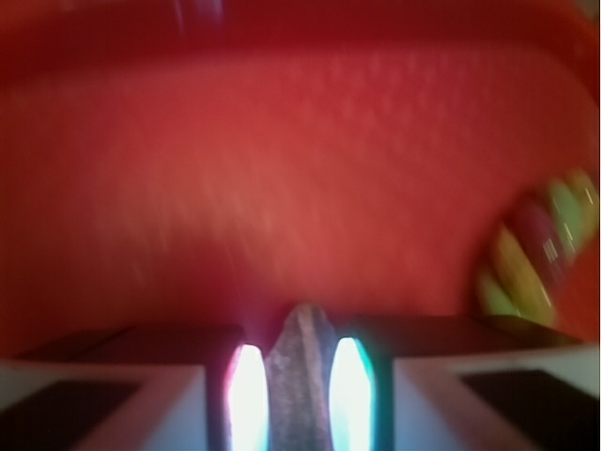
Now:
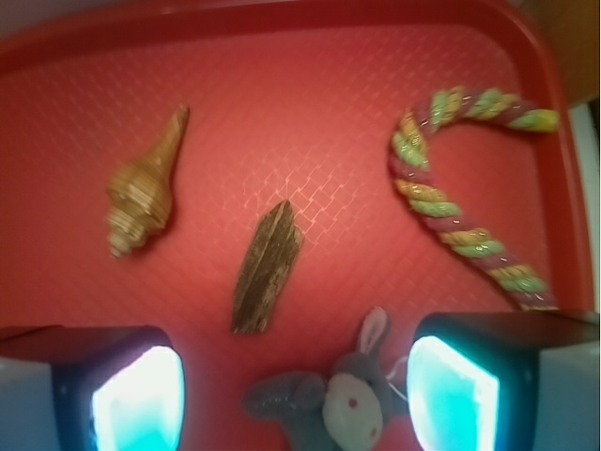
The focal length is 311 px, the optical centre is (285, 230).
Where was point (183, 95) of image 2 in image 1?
out of view
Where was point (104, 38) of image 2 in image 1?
out of view
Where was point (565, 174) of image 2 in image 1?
out of view
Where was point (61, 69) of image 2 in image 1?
out of view
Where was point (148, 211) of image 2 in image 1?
out of view
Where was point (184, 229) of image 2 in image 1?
out of view
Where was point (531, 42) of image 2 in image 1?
out of view
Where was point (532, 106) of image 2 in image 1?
out of view
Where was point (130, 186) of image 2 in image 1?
out of view
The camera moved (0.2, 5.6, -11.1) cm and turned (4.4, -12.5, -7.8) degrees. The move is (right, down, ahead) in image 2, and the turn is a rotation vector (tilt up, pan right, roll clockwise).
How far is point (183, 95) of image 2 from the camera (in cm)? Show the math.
In image 1: out of view, so can't triangulate
Estimated depth ≈ 17.1 cm
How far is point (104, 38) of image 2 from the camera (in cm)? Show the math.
In image 1: out of view, so can't triangulate
Estimated depth ≈ 16.7 cm
